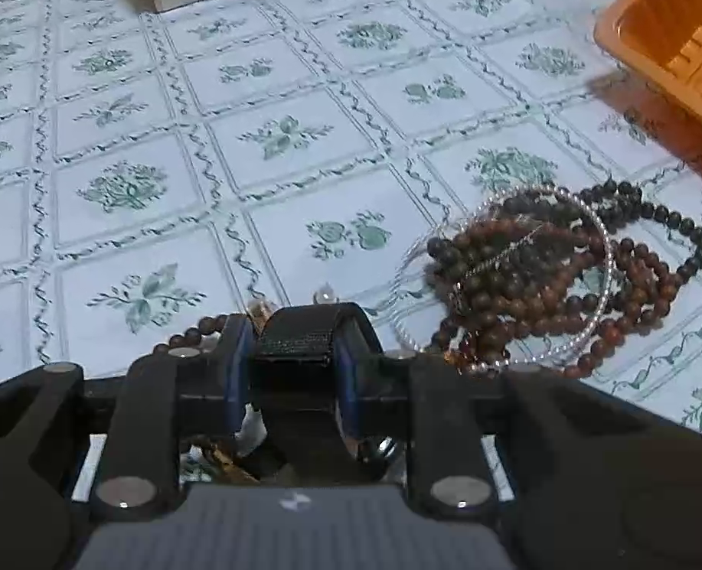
nearer item, point <536, 146> vs point <638, 281> = point <638, 281>
point <536, 146> to point <638, 281> dist (cm) = 10.5
depth to point <622, 40> (cm) = 29.2
measured depth of point <220, 564> (cm) = 5.3
nearer to lens (point <115, 250> / point <667, 317>) = point <667, 317>
point <533, 473> depth (cm) = 7.8
